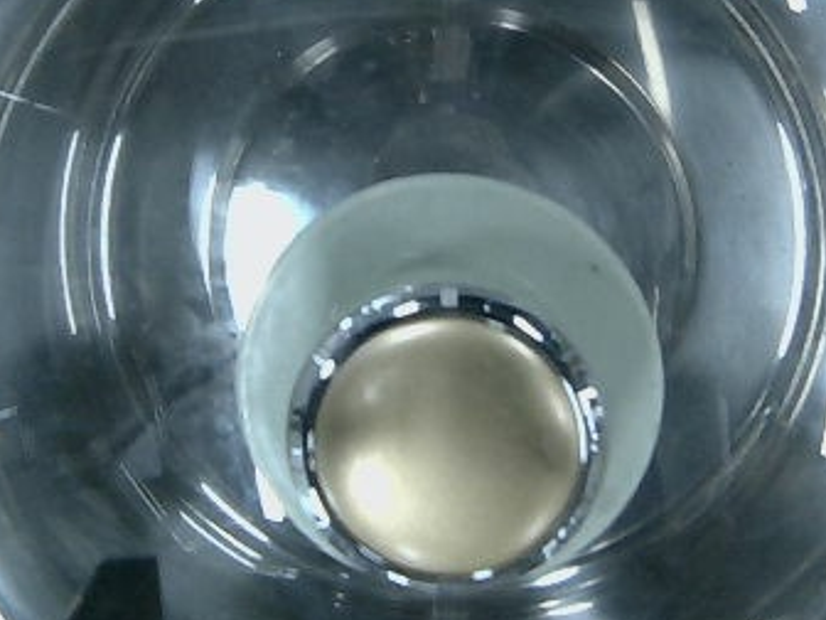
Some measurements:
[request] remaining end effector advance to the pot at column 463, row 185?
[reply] ~24mm
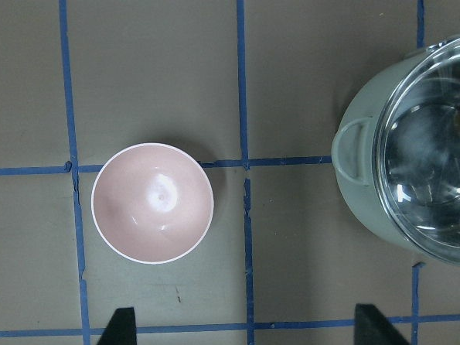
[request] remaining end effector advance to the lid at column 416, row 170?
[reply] ~290mm
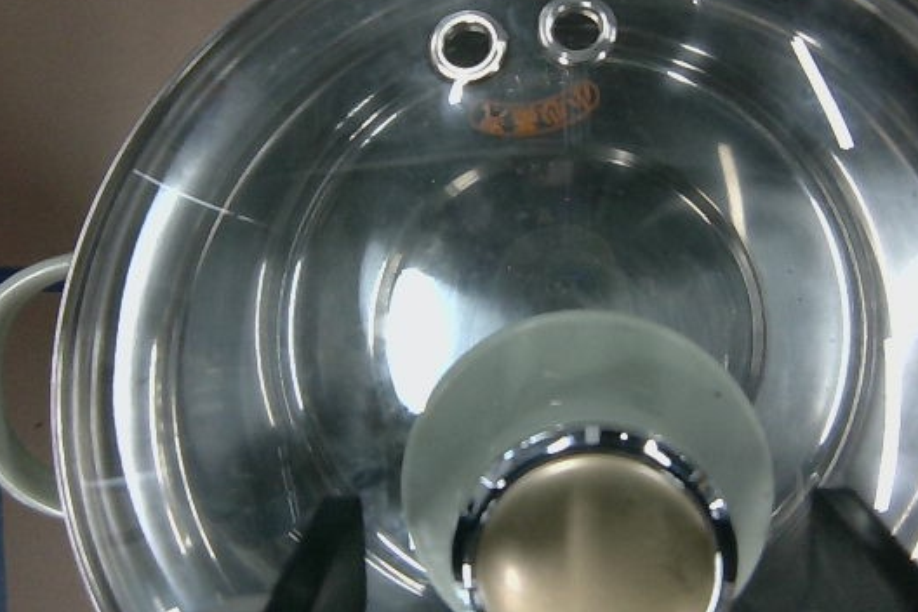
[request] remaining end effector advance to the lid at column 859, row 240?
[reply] ~70mm
